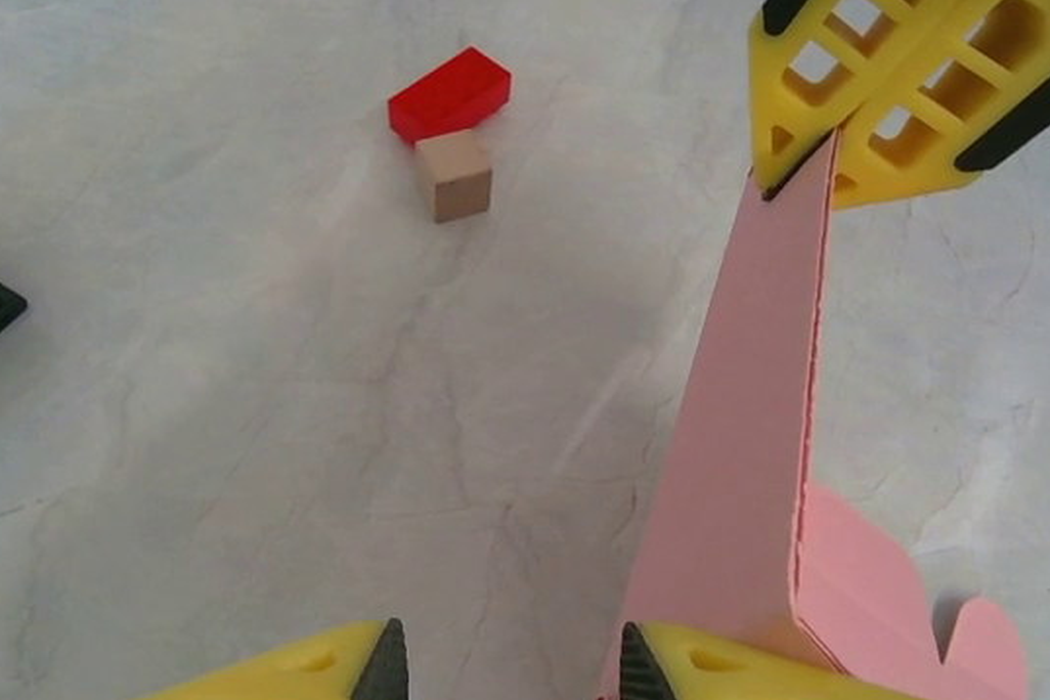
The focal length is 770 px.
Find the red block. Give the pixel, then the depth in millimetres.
(448, 94), 404 mm

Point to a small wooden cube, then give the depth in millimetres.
(454, 176), 370 mm

